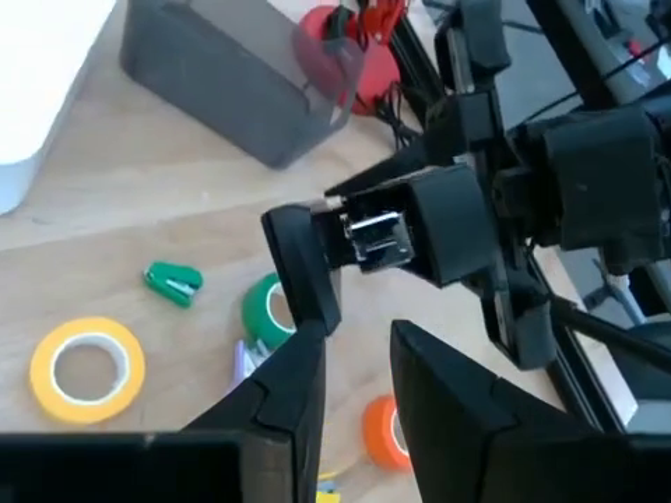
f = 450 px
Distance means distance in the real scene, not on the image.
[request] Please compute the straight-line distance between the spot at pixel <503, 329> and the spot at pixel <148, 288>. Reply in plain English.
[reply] From the spot at pixel <503, 329> to the spot at pixel <148, 288> it is 23.7 centimetres.
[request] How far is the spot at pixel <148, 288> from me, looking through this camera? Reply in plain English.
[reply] From the lens, the spot at pixel <148, 288> is about 31.9 centimetres away.
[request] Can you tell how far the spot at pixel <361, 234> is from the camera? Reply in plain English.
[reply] The distance between the lens and the spot at pixel <361, 234> is 12.7 centimetres.
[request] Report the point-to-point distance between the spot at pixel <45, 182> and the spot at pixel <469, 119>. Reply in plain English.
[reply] The actual distance between the spot at pixel <45, 182> and the spot at pixel <469, 119> is close to 27.9 centimetres.
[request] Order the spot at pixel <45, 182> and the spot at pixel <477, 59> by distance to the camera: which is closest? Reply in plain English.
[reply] The nearer to the camera, of the spot at pixel <45, 182> and the spot at pixel <477, 59>, is the spot at pixel <477, 59>.
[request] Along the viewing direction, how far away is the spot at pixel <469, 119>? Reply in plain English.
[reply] Along the camera's viewing axis, the spot at pixel <469, 119> is 21.7 centimetres out.
